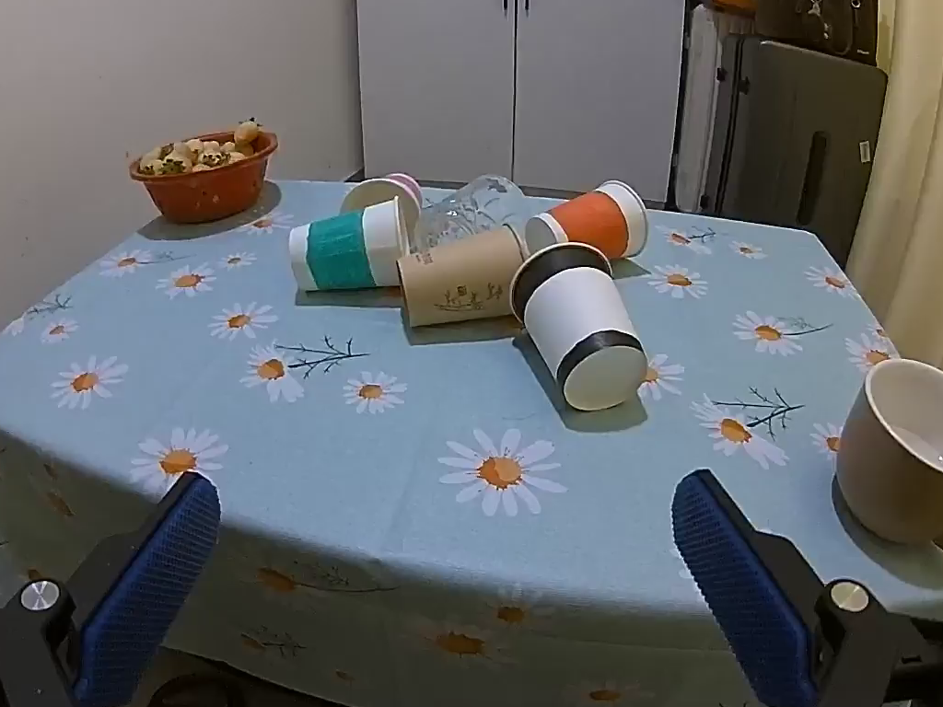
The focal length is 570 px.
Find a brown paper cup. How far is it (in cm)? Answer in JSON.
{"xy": [463, 276], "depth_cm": 38.6}
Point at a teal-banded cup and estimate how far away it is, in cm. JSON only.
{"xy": [348, 244], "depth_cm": 42.7}
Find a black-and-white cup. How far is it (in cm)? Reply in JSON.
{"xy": [583, 324], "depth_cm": 31.9}
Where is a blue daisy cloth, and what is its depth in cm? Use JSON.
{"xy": [431, 430], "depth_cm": 32.4}
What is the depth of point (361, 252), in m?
0.43
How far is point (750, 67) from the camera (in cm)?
101.1
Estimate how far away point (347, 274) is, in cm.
43.7
